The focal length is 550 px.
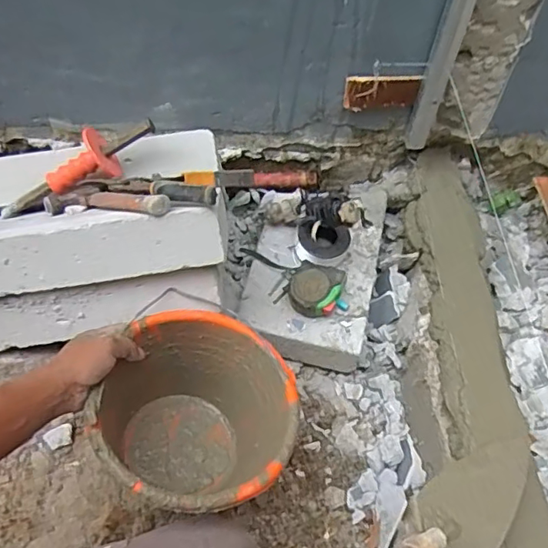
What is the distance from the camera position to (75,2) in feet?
2.662

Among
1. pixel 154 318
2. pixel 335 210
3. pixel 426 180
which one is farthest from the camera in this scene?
pixel 426 180

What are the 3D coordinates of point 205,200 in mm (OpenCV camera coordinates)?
(-80, -86, 646)

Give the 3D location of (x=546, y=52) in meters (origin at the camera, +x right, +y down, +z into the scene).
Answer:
(0.424, -0.345, 0.858)

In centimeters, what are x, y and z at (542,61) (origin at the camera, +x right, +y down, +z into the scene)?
(42.5, -33.5, 87.1)

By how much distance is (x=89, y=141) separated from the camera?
0.750 m

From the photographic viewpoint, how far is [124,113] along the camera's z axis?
947 mm

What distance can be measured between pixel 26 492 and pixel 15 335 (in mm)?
203

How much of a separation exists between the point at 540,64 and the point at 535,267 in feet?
1.153

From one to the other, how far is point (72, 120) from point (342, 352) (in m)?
0.609

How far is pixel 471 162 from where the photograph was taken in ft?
3.496

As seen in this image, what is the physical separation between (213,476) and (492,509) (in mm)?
350

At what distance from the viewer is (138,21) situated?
82.9 centimetres

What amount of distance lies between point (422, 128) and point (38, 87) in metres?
0.645

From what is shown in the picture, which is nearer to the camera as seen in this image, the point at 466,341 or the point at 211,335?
the point at 211,335

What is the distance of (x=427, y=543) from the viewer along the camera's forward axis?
52.9cm

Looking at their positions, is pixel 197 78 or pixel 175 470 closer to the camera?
pixel 175 470

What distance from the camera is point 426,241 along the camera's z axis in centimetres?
91.8

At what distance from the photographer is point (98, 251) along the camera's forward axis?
67.3 cm

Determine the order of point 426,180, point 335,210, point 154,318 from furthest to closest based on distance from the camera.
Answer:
1. point 426,180
2. point 335,210
3. point 154,318

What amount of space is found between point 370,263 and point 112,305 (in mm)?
425

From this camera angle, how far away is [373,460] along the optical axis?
2.734 feet

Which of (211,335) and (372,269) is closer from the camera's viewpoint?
(211,335)
